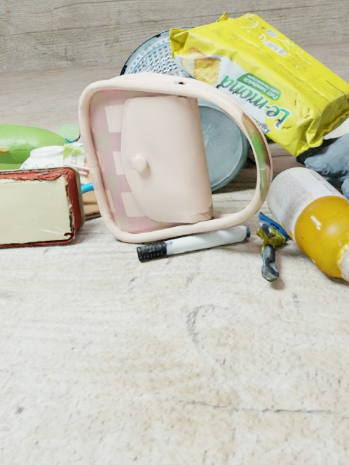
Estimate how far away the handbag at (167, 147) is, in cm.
70.2
